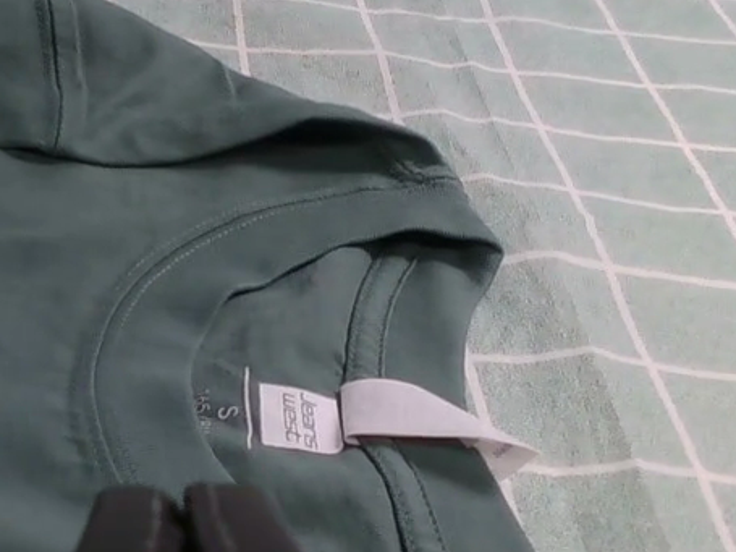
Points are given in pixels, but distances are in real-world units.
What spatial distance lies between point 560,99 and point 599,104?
0.01m

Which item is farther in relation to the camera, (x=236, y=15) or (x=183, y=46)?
(x=236, y=15)

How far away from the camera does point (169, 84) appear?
1.476 ft

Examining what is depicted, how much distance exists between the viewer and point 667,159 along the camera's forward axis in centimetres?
49.9

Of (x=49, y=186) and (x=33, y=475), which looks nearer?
(x=33, y=475)

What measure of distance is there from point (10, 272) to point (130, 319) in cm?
3.6

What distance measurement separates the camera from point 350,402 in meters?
0.36

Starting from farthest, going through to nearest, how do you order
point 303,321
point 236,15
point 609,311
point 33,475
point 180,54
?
point 236,15 → point 180,54 → point 609,311 → point 303,321 → point 33,475

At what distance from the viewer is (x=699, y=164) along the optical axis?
1.636ft

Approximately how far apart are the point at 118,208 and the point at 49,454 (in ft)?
0.34

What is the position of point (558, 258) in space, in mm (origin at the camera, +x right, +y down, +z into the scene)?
(54, -5, 439)

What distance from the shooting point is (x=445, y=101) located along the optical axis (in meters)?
0.50

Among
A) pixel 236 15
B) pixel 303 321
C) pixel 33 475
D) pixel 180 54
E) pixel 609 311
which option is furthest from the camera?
pixel 236 15

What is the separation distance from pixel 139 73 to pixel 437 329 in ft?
0.42

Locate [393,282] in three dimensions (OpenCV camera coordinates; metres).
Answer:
(0.007, 0.002, 0.407)

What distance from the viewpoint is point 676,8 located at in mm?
599

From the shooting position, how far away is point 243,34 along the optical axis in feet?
1.70

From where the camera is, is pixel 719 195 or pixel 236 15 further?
pixel 236 15

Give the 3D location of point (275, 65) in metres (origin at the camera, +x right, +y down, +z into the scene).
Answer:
(-0.031, -0.072, 0.501)

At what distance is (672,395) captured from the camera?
0.40 meters

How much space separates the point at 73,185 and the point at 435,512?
14.9 centimetres

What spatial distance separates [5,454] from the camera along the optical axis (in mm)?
326

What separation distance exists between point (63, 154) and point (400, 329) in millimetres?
114
